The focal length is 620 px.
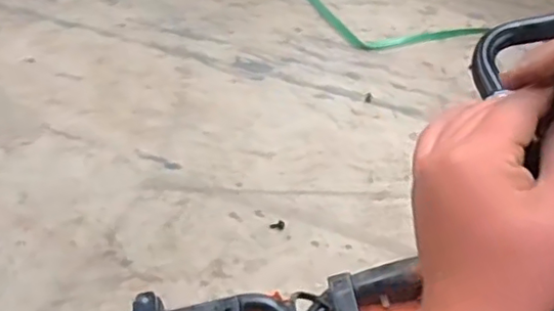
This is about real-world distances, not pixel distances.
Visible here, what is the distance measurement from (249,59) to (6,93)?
47.3cm

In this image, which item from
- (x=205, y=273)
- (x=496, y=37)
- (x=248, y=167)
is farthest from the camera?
(x=248, y=167)

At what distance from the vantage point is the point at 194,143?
117.4 cm

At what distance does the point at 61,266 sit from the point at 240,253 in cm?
27.2

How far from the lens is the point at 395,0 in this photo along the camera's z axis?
4.518 ft

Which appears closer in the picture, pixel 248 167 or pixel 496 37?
pixel 496 37

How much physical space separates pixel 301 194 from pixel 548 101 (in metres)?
0.817

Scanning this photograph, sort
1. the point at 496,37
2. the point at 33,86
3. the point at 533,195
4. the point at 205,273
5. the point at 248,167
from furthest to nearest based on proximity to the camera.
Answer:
the point at 33,86, the point at 248,167, the point at 205,273, the point at 496,37, the point at 533,195

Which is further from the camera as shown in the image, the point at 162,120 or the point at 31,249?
the point at 162,120

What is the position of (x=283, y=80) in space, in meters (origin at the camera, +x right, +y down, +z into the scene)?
(0.014, -0.156, 1.274)

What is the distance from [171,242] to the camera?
1.043 meters

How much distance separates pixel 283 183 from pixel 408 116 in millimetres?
289

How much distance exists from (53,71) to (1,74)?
107 mm

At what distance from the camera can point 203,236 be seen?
40.85 inches

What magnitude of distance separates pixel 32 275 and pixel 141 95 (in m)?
0.397

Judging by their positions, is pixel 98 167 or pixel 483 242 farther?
pixel 98 167

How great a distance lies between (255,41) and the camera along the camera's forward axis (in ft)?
4.363

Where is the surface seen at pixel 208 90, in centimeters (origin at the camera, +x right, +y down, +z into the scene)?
(-13.4, -13.1, 124.2)

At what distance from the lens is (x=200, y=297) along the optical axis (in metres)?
0.993

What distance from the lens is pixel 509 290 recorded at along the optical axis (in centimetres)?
27.9

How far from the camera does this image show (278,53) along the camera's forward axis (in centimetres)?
131.6

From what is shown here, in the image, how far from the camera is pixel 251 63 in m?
1.273

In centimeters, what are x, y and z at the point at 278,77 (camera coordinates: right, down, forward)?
(0.4, -16.3, 127.9)
